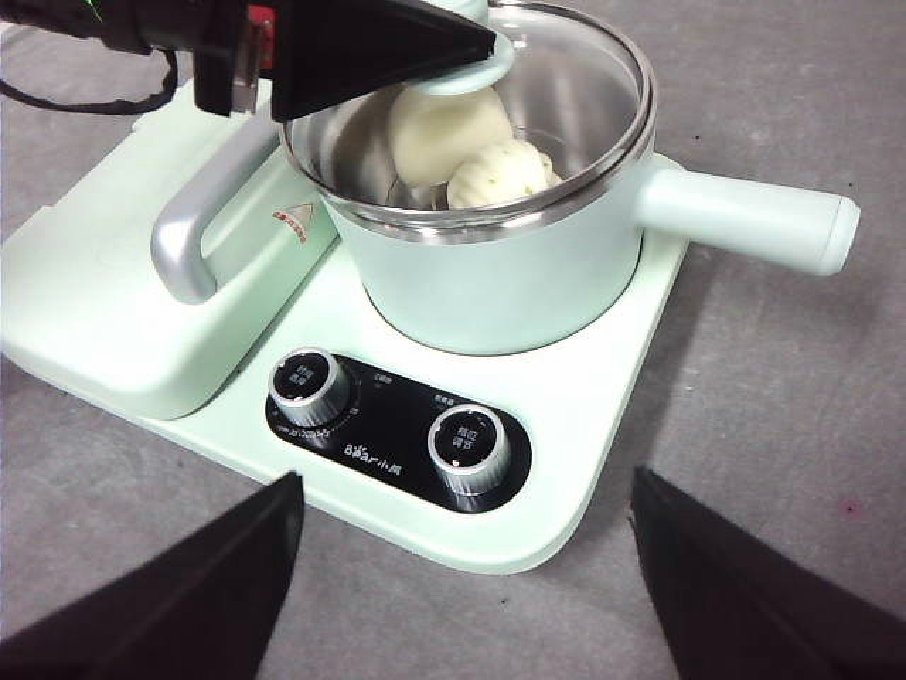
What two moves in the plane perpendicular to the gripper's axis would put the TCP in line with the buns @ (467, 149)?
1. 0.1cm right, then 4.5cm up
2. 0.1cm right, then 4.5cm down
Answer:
1
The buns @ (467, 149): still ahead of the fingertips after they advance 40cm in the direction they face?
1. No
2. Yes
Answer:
1
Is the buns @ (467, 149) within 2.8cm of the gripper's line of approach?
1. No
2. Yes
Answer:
1
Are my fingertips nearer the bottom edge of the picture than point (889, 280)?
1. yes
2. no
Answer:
1
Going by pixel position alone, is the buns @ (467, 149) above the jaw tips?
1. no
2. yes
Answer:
2
